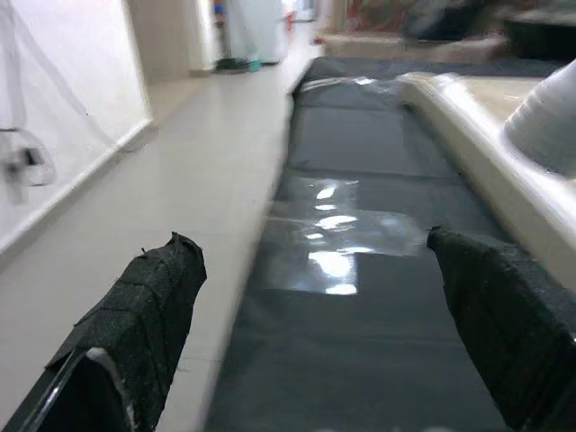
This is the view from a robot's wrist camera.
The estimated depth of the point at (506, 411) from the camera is 7.2cm.
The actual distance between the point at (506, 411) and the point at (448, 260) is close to 3.5cm.
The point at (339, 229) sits 28.8cm from the camera.
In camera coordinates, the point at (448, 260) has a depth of 9.3cm.
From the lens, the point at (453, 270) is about 9.1cm away.
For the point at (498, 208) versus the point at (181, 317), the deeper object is the point at (498, 208).
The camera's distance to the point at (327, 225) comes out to 29.4cm.
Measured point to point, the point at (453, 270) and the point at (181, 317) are 6.7cm apart.
